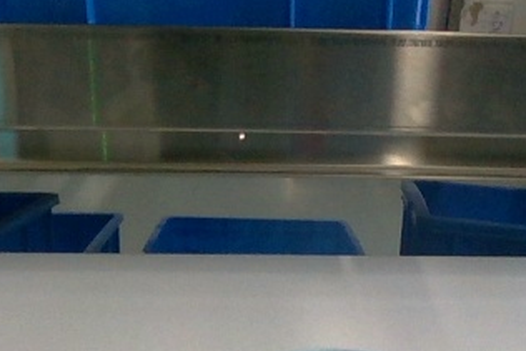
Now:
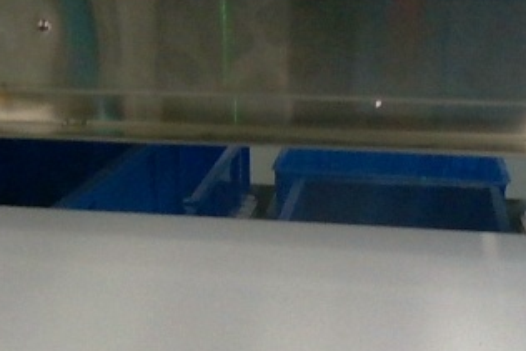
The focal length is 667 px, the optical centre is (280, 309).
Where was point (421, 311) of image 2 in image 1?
[292, 315]
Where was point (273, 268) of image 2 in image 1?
[154, 290]
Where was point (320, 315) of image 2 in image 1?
[200, 323]
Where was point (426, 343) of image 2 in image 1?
[298, 338]
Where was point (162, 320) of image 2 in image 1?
[48, 336]
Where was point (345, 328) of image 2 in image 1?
[224, 331]
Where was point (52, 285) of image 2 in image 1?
out of view
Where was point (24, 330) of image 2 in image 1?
out of view
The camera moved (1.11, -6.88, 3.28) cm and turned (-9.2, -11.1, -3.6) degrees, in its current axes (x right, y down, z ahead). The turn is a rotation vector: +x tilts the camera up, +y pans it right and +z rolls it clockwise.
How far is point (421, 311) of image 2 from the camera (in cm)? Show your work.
Match in image 1: (292, 315)
Lens distortion: small
Corrected for the turn = (292, 315) rotated by (9.2, 11.1, 3.6) degrees = (428, 211)
Parallax in y = 211 - 311 = -100 px
Pixels from centre = 211 - 309 = -98 px
Depth = (focal length · move down - pixels from centre · move ahead) / parallax = (667 · (-6.88) - (-98) · 3.28) / (-100) = (-4588.96 - (-321.44)) / (-100) = -4267.52 / (-100) = 42.7 cm
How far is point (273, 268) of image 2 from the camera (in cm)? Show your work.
Match in image 1: (154, 290)
Lens distortion: small
Corrected for the turn = (154, 290) rotated by (9.2, 11.1, 3.6) degrees = (289, 179)
Parallax in y = 179 - 268 = -89 px
Pixels from centre = 179 - 309 = -130 px
Depth = (focal length · move down - pixels from centre · move ahead) / parallax = (667 · (-6.88) - (-130) · 3.28) / (-89) = (-4588.96 - (-426.4)) / (-89) = -4162.56 / (-89) = 46.8 cm
